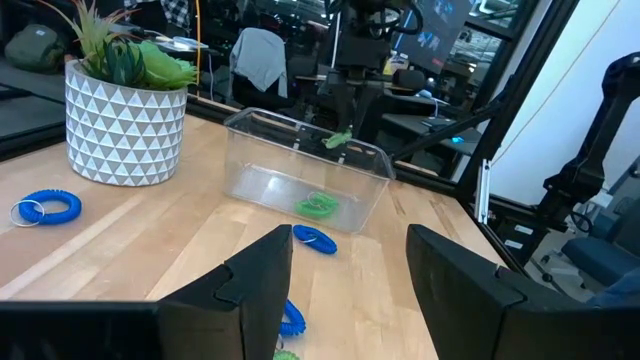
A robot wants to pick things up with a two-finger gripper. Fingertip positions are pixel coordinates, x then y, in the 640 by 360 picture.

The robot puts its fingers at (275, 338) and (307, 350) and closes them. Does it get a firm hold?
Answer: No

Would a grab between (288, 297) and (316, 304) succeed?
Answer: No

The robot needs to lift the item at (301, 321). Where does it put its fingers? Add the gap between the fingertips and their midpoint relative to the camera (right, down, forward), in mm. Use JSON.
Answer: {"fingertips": [[277, 320], [314, 331]], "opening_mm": 35, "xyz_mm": [-24, 127, 289]}

